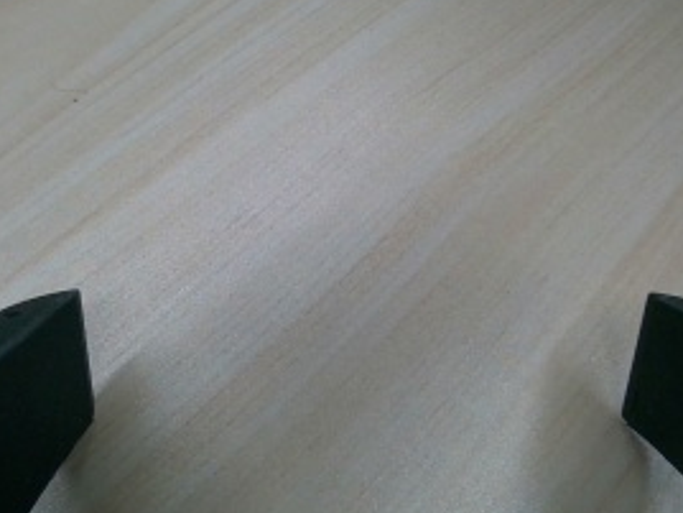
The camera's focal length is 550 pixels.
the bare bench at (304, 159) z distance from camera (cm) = 12.8
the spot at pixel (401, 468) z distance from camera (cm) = 9.7
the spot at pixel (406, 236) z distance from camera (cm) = 12.0
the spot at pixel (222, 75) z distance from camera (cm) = 13.9
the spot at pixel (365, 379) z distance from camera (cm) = 10.4
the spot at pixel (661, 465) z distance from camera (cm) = 9.8
